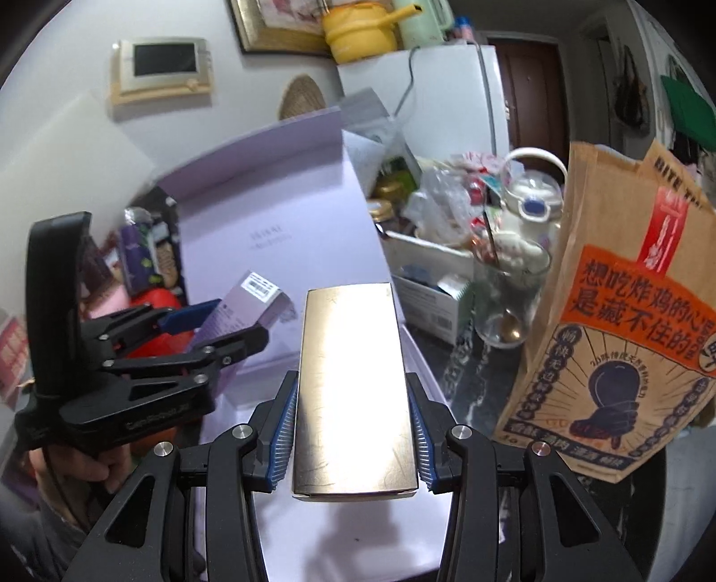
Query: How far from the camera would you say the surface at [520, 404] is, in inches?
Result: Maybe 6.4 in.
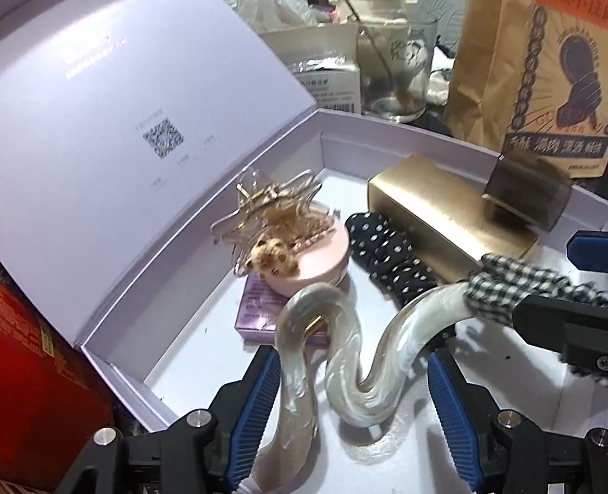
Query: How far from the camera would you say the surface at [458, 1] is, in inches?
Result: Maybe 18.7 in.
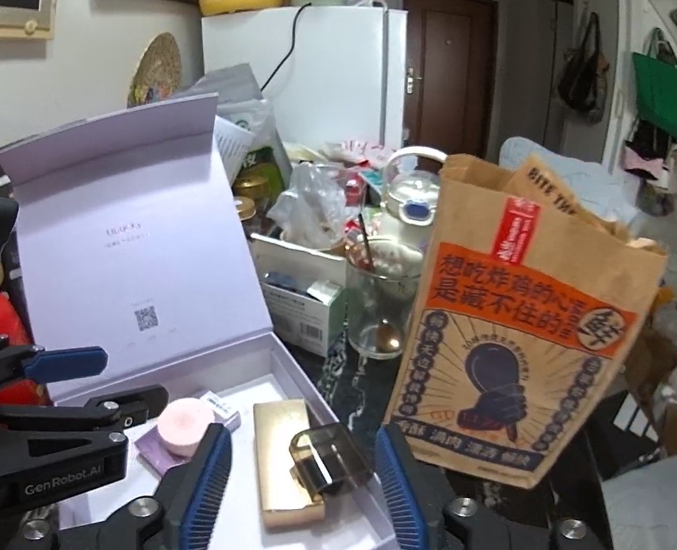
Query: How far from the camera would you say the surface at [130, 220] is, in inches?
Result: Maybe 12.6 in.
